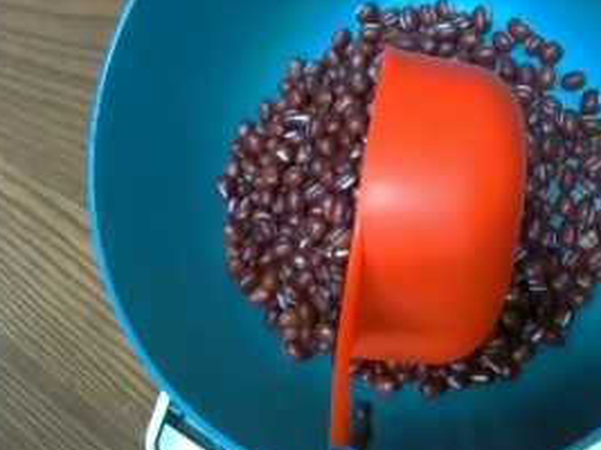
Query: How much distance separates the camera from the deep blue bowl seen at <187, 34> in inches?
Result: 8.7 inches.
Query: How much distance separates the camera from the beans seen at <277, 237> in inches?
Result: 8.9 inches.
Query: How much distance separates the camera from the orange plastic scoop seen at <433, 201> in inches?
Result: 5.7 inches.
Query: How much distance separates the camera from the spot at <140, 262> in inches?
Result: 8.2 inches.
